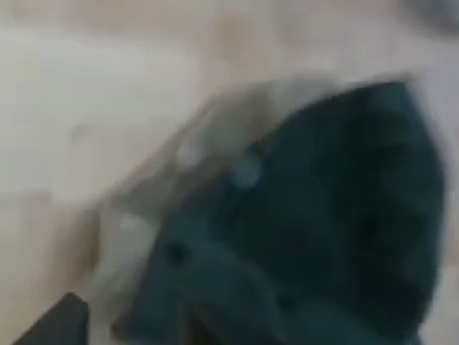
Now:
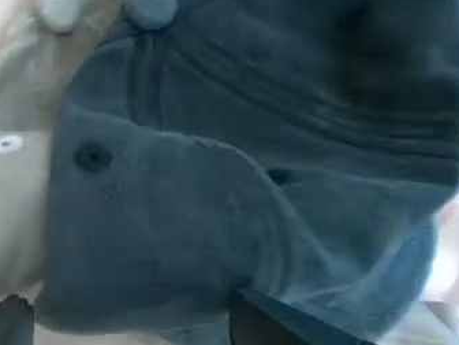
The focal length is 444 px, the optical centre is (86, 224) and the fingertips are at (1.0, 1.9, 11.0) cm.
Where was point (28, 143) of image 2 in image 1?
[144, 226]
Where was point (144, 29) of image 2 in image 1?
[234, 189]
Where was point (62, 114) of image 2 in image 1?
[169, 219]
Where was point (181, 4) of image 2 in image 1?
[262, 181]
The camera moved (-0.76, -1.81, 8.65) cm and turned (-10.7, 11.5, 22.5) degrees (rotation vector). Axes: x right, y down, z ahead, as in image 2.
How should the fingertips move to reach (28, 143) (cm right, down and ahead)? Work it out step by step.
Same point in image 1: (144, 226)
Lens distortion: small
Corrected for the turn = (144, 226) rotated by (10.7, -11.5, -22.5) degrees = (37, 139)
Parallax in x = 37 - 28 = 9 px, too small to triangulate
Depth by eye ~ 13.1 cm
Right of the camera = (x - centre x) * depth / focal length = (28 - 86) * 13.1 / 444 = -1.7 cm
Down from the camera = (y - centre y) * depth / focal length = (143 - 224) * 13.1 / 444 = -2.4 cm
From the fingertips = (right, down, depth) - fingertips = (-1.7, -2.4, 13.1) - (1.0, 1.9, 11.0) = (-2.7, -4.3, 2.1) cm
Would closing now pinch that exact spot? no
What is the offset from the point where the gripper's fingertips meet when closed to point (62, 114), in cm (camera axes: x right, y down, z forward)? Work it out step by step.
Same point in image 1: (169, 219)
Lens distortion: small
Corrected for the turn = (169, 219) rotated by (10.7, -11.5, -22.5) degrees = (57, 123)
Parallax in y = 123 - 114 = 9 px, too small to triangulate
Depth by eye ~ 13.0 cm
Right of the camera = (x - centre x) * depth / focal length = (62 - 86) * 13.0 / 444 = -0.7 cm
Down from the camera = (y - centre y) * depth / focal length = (114 - 224) * 13.0 / 444 = -3.2 cm
From the fingertips = (right, down, depth) - fingertips = (-0.7, -3.2, 13.0) - (1.0, 1.9, 11.0) = (-1.7, -5.1, 2.0) cm
Would closing now pinch that exact spot? no
